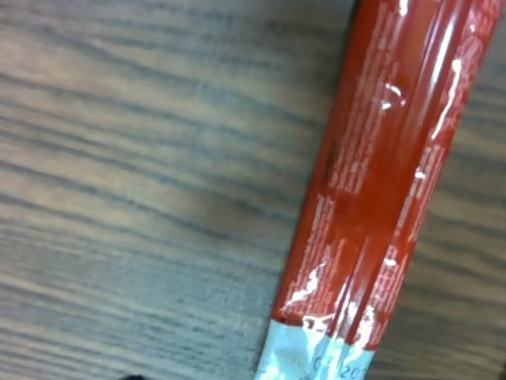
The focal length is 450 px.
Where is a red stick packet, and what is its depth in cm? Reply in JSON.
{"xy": [419, 33], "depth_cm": 9.0}
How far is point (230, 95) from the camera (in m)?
0.11
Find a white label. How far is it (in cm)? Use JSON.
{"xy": [312, 365], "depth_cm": 12.5}
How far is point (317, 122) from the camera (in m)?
0.11
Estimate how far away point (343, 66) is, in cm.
9.7
